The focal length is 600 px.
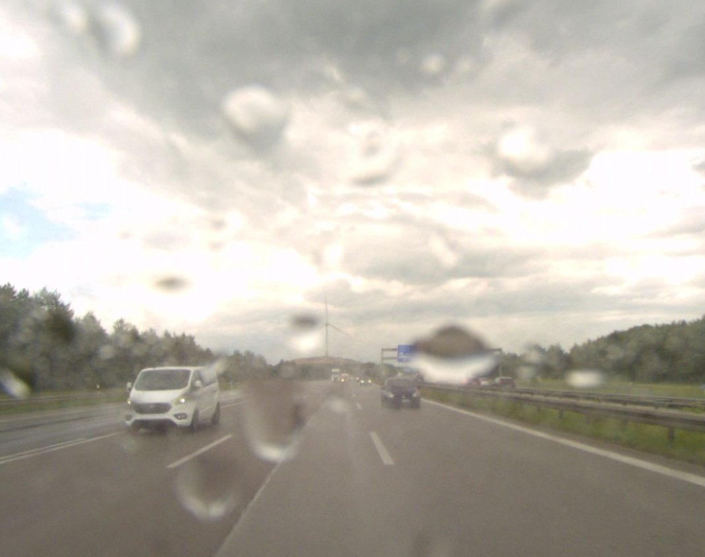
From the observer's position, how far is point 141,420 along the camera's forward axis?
638 inches

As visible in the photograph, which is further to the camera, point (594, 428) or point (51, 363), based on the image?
point (51, 363)

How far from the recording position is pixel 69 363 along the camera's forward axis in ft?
179

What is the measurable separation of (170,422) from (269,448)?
14.1 feet

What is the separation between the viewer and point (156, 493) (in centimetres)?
824

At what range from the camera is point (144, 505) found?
752 centimetres

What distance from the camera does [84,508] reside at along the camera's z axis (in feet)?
24.4

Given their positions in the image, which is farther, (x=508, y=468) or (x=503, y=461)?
(x=503, y=461)

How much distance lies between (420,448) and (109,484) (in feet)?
20.7

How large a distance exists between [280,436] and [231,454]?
3.56 meters

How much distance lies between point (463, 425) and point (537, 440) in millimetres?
4343

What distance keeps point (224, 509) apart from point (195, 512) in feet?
1.17

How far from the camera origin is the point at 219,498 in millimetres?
7818

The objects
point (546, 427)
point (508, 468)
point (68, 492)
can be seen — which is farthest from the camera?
point (546, 427)

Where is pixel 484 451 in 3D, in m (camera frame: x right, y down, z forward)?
(2.64, 3.51, 11.78)

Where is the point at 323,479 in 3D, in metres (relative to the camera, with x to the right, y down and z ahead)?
(-0.48, 3.22, 9.20)

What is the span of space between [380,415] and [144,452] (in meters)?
10.9

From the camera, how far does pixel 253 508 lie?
7112 millimetres

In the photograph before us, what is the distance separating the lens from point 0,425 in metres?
22.2

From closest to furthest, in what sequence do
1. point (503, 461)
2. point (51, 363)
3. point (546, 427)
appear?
point (503, 461) → point (546, 427) → point (51, 363)

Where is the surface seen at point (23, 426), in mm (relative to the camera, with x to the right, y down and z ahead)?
(-12354, 5536, 21377)

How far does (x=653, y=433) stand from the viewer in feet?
41.2
